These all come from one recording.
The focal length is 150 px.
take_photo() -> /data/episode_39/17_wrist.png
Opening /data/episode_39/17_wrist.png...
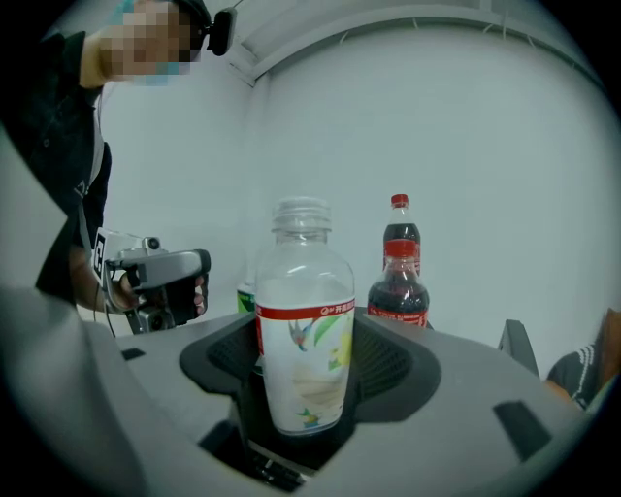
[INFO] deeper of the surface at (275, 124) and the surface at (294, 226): The surface at (275, 124)
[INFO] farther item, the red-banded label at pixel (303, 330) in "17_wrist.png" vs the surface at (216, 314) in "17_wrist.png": The surface at (216, 314) in "17_wrist.png"
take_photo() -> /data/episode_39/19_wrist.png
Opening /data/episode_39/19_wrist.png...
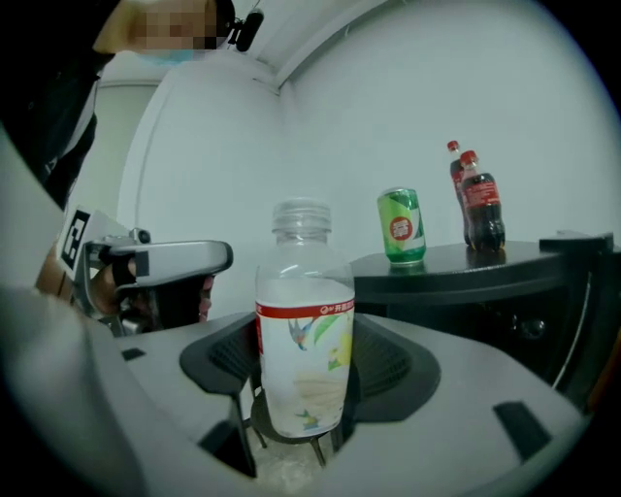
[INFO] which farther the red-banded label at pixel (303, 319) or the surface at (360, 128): The surface at (360, 128)
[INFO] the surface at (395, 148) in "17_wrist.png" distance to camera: 0.47 m
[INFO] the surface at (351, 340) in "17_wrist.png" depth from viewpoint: 0.08 m
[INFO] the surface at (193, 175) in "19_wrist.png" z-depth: 0.60 m
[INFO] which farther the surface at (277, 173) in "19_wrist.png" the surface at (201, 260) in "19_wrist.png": The surface at (277, 173) in "19_wrist.png"
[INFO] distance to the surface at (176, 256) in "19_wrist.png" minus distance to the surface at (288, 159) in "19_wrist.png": -0.95 m
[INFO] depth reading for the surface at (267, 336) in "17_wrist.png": 0.07 m
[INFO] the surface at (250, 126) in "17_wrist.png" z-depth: 0.86 m
